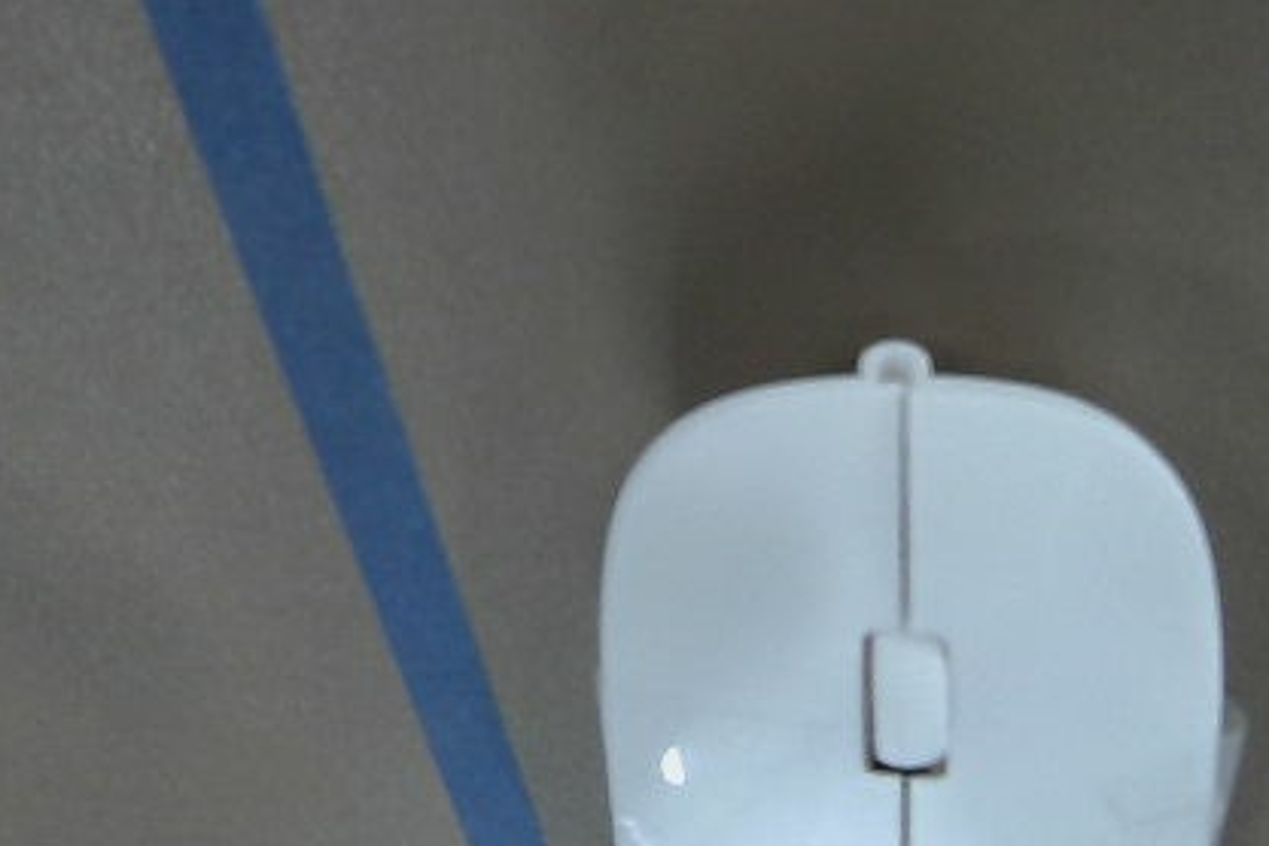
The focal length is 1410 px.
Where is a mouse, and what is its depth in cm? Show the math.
Pixel: (914, 613)
Edges: (601, 666), (1221, 666)
Size in pixels = 1221 − 601 = 620 px
Actual size ≈ 5.8 cm
Depth = focal length × actual size ÷ size in pixels = 1410 × 5.8 ÷ 620 = 13.2 cm
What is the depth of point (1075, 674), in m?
0.130
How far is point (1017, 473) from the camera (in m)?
0.126
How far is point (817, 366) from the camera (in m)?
0.140
